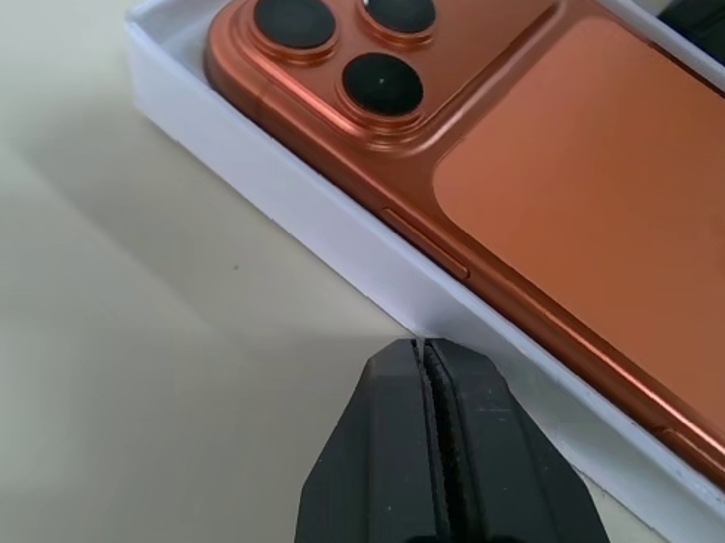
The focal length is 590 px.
What depth would a depth sensor at the camera report for point (x=446, y=476)? I need it in cm. No need to be exact.
Roughly 6 centimetres
At what distance from the camera does the white box @ (x=337, y=229) appear? I need it in cm. No need to be exact.
Roughly 10 centimetres
If I'm looking through this camera, how far away is point (x=687, y=248)? I need it in cm. No need to be exact.
Roughly 10 centimetres
